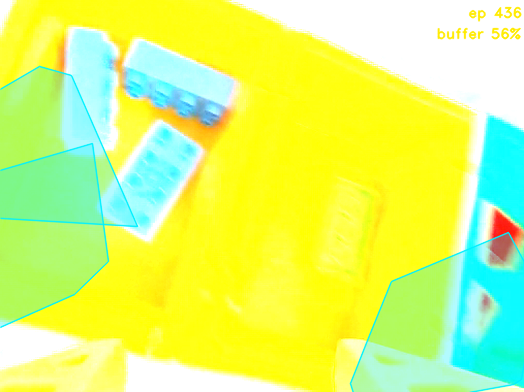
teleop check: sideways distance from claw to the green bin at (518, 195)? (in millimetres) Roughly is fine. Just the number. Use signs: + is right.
202
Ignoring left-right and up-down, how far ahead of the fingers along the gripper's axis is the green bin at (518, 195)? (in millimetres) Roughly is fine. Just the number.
192
